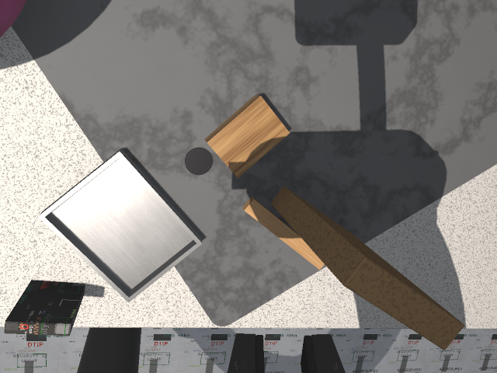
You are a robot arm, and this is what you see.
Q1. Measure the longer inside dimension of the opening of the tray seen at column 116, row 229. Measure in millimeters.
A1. ~96 millimeters.

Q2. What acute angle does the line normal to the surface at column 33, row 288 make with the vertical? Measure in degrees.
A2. ~90 degrees.

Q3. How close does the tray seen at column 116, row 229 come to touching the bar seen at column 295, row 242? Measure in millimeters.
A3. ~45 millimeters.

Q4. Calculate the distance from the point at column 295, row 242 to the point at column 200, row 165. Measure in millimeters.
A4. ~112 millimeters.

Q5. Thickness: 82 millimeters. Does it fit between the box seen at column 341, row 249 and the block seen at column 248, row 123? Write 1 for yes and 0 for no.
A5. 0

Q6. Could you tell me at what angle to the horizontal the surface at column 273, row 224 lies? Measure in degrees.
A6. ~0 degrees.

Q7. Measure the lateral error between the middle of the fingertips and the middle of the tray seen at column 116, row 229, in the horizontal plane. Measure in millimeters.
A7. ~81 millimeters.

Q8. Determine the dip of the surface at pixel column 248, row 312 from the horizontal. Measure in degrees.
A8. ~3 degrees.

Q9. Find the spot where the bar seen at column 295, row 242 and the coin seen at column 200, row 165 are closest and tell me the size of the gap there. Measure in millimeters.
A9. ~45 millimeters.

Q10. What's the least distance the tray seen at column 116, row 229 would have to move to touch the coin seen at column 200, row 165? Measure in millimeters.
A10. ~30 millimeters.

